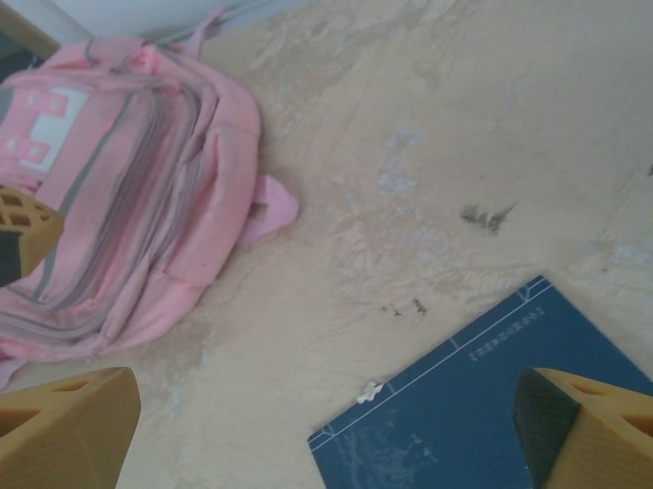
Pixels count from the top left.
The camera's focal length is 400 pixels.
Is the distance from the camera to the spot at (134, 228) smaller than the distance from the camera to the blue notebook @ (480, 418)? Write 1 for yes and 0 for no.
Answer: 0
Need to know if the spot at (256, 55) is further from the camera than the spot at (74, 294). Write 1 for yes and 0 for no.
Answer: 1
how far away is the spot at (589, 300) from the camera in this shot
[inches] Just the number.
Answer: 9.2
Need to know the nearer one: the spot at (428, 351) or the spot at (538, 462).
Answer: spot at (538, 462)
